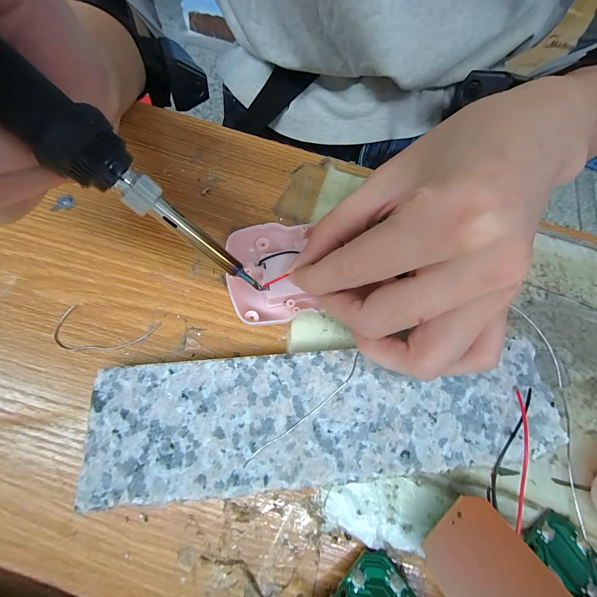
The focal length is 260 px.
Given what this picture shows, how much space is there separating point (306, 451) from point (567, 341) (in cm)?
16.4

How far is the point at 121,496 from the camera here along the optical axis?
10.4 cm

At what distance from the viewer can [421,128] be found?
239 millimetres

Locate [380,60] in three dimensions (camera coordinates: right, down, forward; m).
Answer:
(0.053, -0.155, 0.169)

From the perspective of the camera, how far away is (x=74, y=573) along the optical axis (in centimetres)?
10.8

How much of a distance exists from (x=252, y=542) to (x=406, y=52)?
0.950 ft

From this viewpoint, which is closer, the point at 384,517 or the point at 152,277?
the point at 384,517

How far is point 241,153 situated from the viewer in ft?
0.592

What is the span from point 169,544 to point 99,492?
38 mm

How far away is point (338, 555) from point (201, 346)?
0.114m

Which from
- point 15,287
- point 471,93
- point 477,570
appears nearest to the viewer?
point 477,570

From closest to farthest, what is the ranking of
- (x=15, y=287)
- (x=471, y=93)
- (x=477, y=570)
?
(x=477, y=570) < (x=15, y=287) < (x=471, y=93)

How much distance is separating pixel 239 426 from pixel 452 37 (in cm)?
26.8

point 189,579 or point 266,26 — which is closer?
point 189,579

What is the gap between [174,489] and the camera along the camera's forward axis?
106 millimetres

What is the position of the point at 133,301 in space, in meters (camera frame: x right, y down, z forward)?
(-0.091, 0.002, 0.144)

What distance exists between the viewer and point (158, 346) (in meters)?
0.138

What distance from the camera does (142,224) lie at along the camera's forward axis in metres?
0.159

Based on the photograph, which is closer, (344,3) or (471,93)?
(344,3)

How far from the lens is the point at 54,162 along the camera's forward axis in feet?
0.244

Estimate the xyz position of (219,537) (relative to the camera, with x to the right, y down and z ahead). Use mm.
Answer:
(-35, 105, 115)

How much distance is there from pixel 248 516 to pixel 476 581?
9.6 cm

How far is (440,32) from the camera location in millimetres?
169
